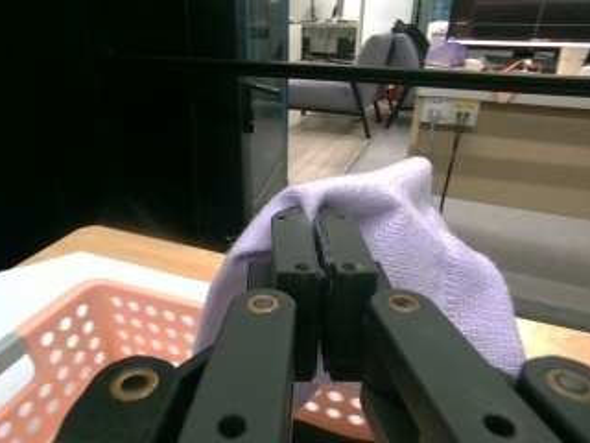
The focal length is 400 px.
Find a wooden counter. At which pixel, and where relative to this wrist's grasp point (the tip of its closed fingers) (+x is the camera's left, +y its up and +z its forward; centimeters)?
[552,157], offset (-77.3, 20.1, 112.8)

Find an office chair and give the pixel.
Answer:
[345,87]

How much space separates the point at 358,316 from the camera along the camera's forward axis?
8.0cm

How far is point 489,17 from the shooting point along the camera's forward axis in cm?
320.7

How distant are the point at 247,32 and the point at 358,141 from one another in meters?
1.903

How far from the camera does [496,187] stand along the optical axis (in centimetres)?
132.8

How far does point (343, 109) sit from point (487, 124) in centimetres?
190.9

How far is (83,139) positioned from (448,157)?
3.899 feet

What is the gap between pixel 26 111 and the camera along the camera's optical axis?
1065 millimetres

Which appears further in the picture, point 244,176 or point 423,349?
point 244,176

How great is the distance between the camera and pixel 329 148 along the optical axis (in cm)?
287.9

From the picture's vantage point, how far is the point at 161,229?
147.2 centimetres

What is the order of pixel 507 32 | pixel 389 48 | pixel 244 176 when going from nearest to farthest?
1. pixel 244 176
2. pixel 389 48
3. pixel 507 32

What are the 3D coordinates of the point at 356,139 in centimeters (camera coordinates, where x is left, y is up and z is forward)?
(-46.7, 62.6, 307.9)

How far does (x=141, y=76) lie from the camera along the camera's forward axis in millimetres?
1213

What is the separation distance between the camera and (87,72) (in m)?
1.175

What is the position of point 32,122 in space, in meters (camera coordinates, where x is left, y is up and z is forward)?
(0.740, 0.278, 1.087)

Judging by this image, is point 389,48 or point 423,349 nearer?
point 423,349

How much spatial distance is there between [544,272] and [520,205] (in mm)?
440
